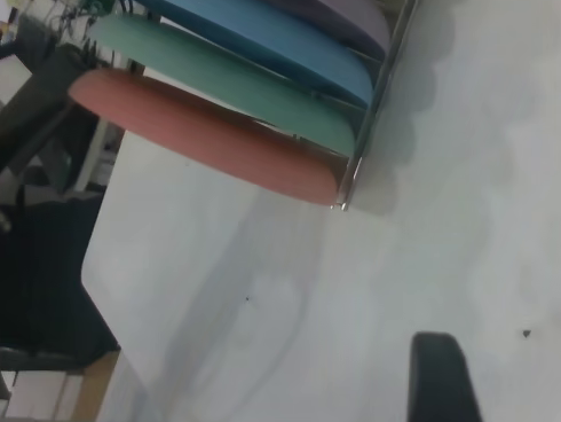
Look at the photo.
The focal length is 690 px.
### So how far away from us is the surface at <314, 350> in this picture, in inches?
21.0 in

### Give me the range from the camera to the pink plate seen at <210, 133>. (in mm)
413 mm

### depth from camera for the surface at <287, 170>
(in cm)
44.5 cm

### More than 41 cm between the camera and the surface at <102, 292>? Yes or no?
yes

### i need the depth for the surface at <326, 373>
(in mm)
516 mm

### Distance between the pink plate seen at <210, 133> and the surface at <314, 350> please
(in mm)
206 mm

